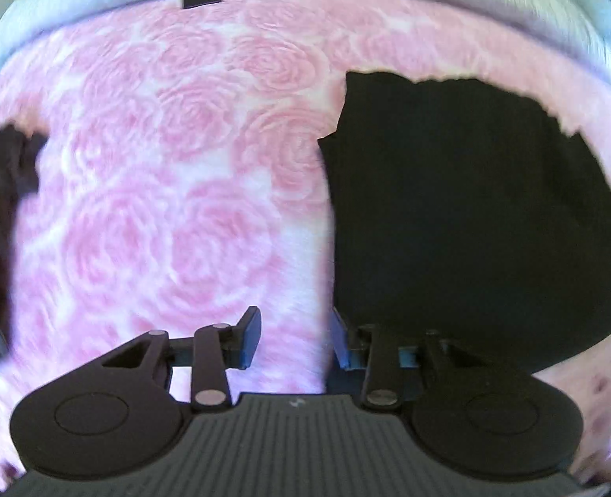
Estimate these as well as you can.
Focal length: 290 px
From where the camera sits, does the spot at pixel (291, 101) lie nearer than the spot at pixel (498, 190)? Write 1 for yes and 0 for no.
0
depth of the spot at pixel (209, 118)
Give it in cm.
Somewhere near 26.7 cm.
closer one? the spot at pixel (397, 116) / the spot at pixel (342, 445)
The spot at pixel (342, 445), it seems.
